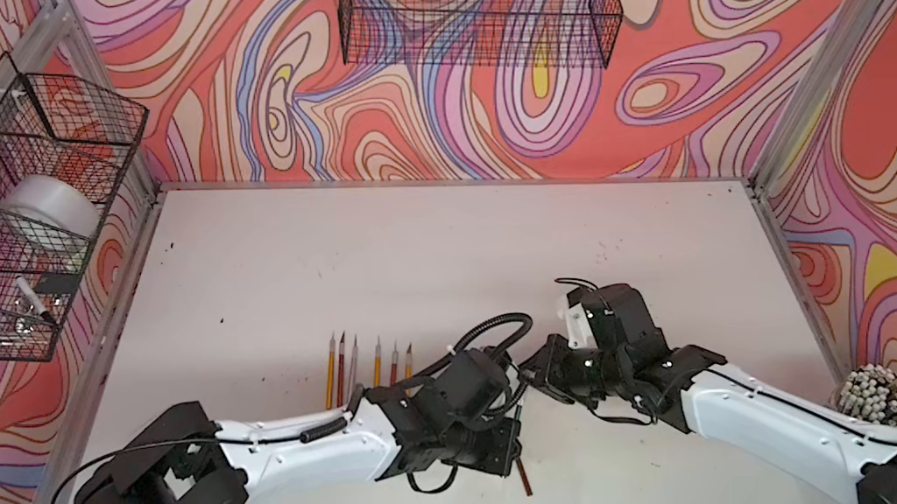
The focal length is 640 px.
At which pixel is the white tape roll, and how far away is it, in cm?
(47, 207), 75.7 cm
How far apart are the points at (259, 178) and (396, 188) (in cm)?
26.8
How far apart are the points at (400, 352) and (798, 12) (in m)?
0.82
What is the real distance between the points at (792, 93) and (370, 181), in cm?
77.4
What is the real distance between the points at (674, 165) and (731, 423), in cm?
78.4
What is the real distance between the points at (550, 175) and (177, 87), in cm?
70.0
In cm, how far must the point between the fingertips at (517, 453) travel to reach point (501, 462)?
10.7
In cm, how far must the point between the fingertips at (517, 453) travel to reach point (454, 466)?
12.9
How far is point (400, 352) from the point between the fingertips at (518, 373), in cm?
20.6
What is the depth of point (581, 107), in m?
1.15
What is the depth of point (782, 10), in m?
1.01
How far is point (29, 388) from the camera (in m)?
0.90
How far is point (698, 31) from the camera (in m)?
1.03
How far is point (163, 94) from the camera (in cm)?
111.2
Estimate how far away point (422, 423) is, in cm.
64.2
